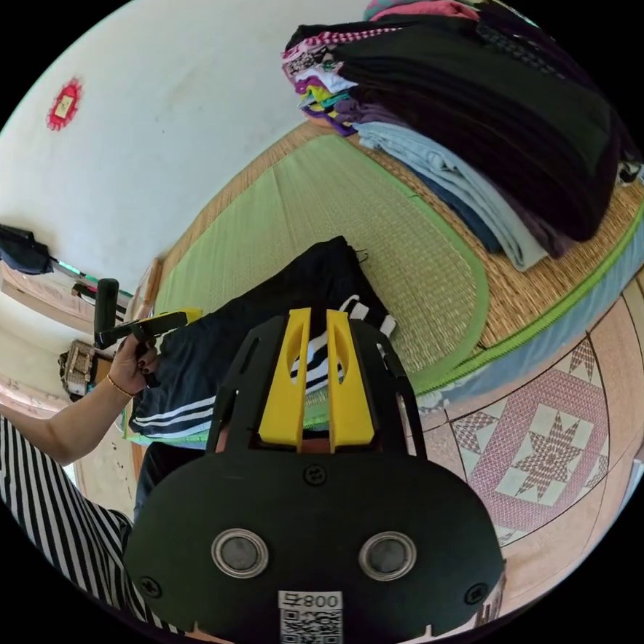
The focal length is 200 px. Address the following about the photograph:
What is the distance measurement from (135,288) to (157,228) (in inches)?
29.84

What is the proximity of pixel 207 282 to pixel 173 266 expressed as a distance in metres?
0.686

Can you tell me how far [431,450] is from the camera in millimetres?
764

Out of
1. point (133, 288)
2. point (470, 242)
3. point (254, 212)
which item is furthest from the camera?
point (133, 288)

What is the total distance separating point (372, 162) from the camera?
0.435m

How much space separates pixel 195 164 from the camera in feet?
2.746

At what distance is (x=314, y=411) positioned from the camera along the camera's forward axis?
0.309 metres

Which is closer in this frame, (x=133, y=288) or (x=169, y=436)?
(x=169, y=436)

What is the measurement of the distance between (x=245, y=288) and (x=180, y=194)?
3.520 feet

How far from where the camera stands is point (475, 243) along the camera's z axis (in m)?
0.261

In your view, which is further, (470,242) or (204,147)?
(204,147)

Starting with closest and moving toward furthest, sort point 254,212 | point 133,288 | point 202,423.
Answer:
point 202,423
point 254,212
point 133,288

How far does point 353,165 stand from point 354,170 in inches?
0.98

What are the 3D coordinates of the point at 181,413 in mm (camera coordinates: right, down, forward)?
(-418, 275, 488)

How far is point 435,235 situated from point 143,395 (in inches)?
46.49

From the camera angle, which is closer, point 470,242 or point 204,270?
point 470,242

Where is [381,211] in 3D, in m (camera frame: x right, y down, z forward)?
(0.122, -0.224, 0.372)

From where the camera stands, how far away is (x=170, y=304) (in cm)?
89.4

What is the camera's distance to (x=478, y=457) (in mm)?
647

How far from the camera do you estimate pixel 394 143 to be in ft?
1.029

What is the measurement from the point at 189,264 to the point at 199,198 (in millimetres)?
534

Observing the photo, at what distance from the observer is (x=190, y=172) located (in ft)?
2.833

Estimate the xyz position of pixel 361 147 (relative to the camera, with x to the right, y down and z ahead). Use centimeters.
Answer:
(12.7, -53.5, 48.6)
